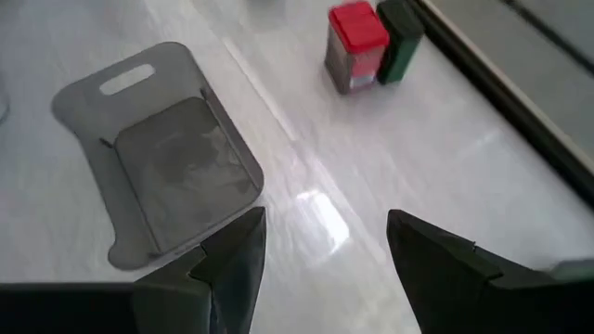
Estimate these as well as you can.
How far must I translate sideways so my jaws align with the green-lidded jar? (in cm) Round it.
Right by 10 centimetres
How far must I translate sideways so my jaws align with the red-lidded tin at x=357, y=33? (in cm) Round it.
Right by 5 centimetres
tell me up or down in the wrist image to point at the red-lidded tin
Up
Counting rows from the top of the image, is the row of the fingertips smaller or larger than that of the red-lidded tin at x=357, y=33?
Larger
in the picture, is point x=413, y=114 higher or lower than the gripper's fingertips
Higher
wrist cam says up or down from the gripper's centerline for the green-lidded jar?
Up
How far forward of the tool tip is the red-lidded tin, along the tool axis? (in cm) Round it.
~24 centimetres
